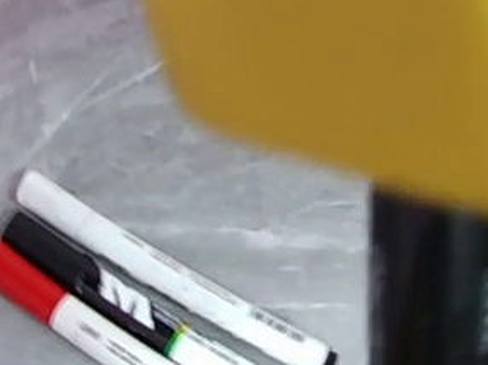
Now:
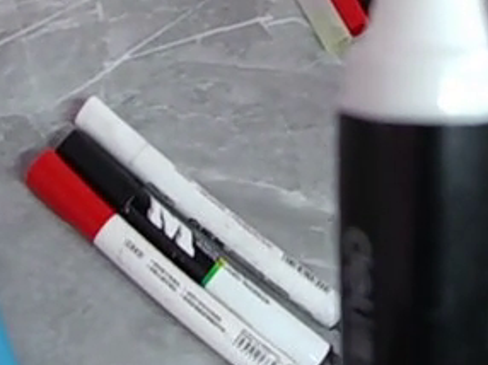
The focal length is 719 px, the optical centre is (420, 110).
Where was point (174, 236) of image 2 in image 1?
[130, 310]
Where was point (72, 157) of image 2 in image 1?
[17, 242]
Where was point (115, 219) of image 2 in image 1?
[68, 301]
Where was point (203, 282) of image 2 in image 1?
[168, 352]
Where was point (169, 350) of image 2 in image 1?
out of view
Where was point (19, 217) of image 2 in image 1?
out of view
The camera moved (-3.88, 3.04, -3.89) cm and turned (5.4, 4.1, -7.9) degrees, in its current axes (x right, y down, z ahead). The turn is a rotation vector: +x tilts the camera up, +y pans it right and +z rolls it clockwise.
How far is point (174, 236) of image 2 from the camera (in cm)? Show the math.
Same point in image 1: (130, 310)
Lens distortion: too large to triangulate
Depth by eye ≈ 26.5 cm
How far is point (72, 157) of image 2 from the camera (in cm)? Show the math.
Same point in image 1: (17, 242)
Lens distortion: too large to triangulate
Depth by eye ≈ 26.0 cm
